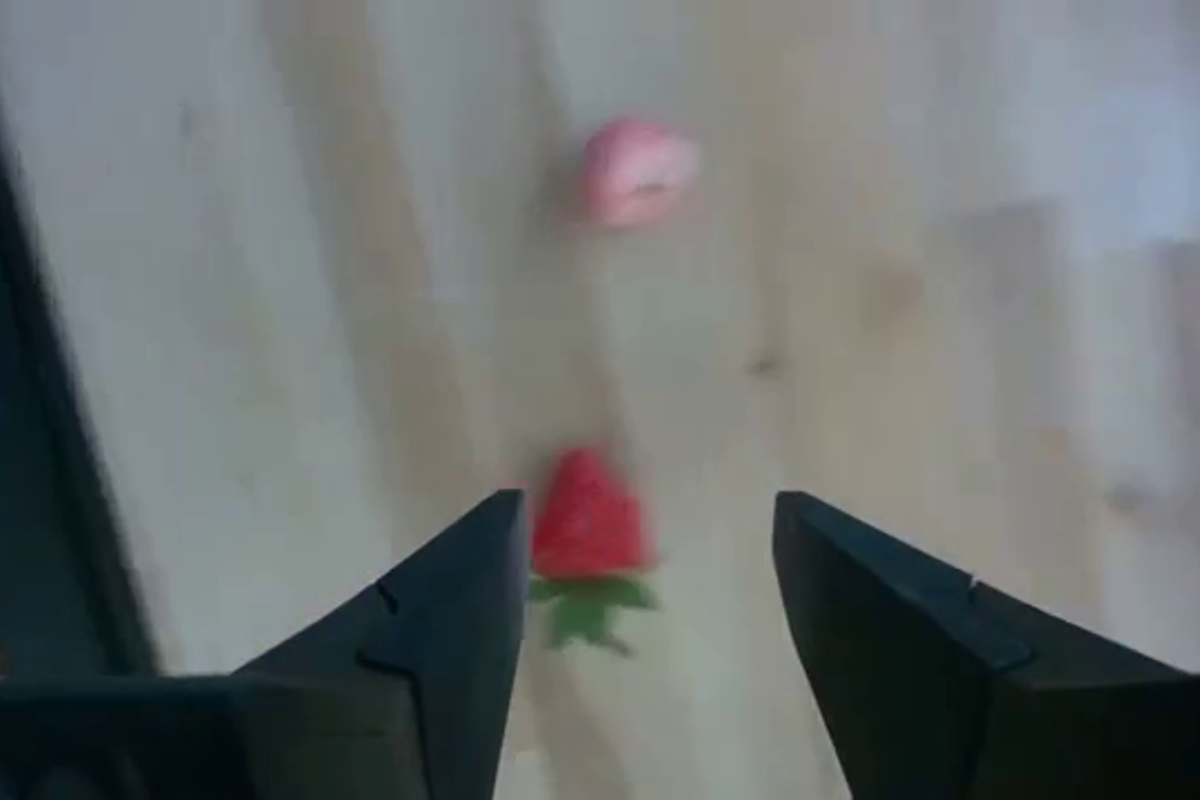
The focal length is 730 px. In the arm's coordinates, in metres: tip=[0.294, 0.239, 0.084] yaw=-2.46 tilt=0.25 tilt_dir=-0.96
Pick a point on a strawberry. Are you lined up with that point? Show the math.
Strawberry: at (587, 530)
Where the gripper would land: (632, 424)
Error right in the image ~ -0.013 m
Error up in the image ~ -0.028 m
Image right, in the arm's axes = (cos(yaw), sin(yaw)) = (cos(-2.46), sin(-2.46)) = (-0.777, -0.630)
Image up, in the arm's axes = (-sin(yaw), cos(yaw)) = (0.630, -0.777)
Move = error right * image right + error up * image up = -0.013 * (-0.777, -0.630) + (-0.028) * (0.630, -0.777) = (-0.008, 0.030) m
Goal = tip + move = (0.294, 0.239) + (-0.008, 0.030) = (0.286, 0.269) m
Distance to move = sqrt((-0.008)**2 + 0.030**2) = 0.031 m
Lined up (within 0.02 m)? 0.031 >= 0.02, so no
